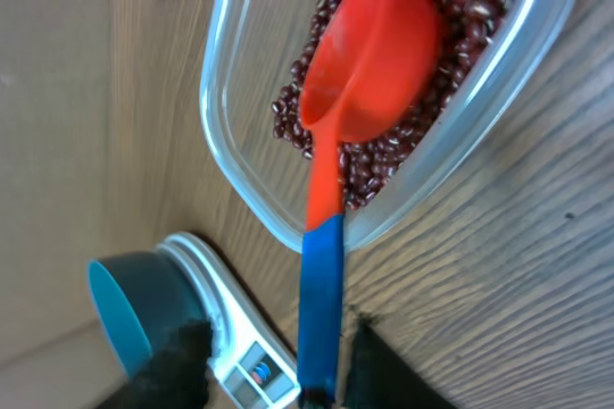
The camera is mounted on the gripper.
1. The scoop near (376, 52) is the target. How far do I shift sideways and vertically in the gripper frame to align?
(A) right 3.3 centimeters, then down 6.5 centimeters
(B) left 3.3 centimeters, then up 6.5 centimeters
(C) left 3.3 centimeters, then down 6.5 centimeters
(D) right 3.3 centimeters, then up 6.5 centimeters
(D)
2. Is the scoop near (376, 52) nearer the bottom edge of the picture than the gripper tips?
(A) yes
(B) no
(B)
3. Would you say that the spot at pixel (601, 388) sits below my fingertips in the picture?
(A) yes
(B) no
(A)
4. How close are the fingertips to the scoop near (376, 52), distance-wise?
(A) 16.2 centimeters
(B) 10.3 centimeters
(B)
